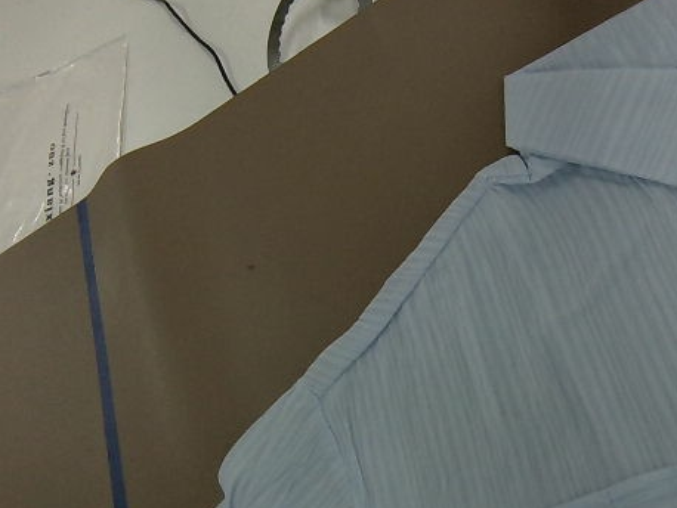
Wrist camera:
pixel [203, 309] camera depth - 40.3 cm.
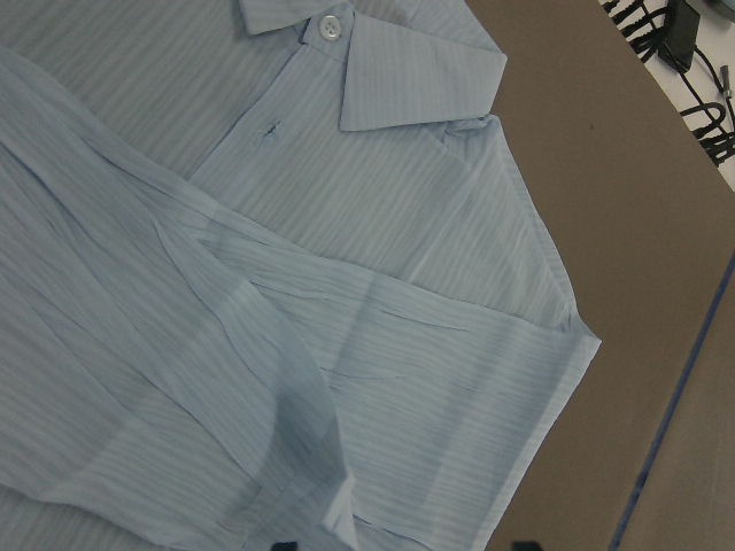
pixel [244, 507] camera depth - 26.5 cm.
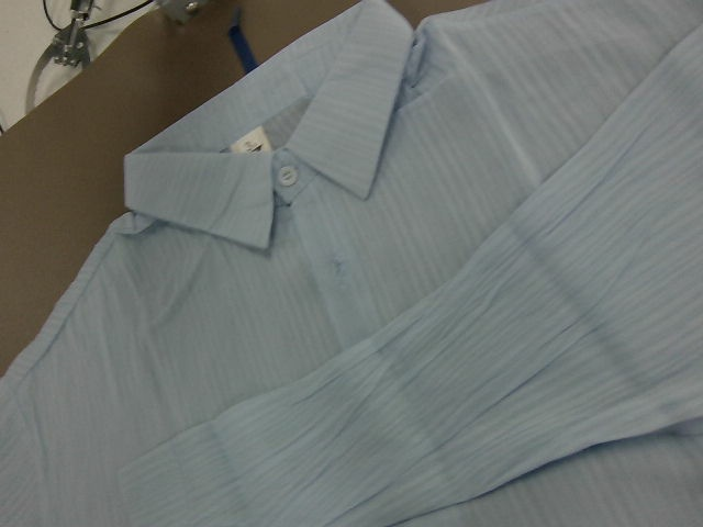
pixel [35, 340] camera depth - 36.8 cm.
